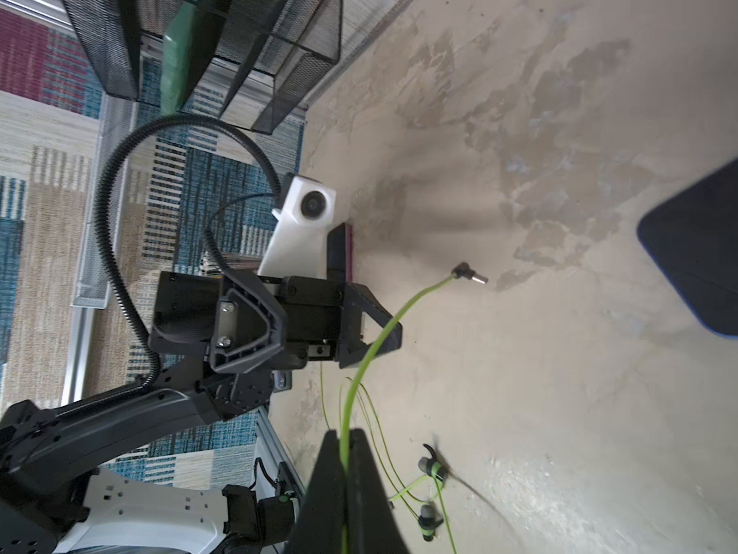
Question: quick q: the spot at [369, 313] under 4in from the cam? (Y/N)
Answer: N

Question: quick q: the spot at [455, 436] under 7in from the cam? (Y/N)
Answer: N

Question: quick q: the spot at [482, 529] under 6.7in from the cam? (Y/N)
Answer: N

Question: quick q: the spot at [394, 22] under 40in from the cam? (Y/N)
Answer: Y

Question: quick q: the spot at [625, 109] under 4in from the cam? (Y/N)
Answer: N

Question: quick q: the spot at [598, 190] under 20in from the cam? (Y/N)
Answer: Y

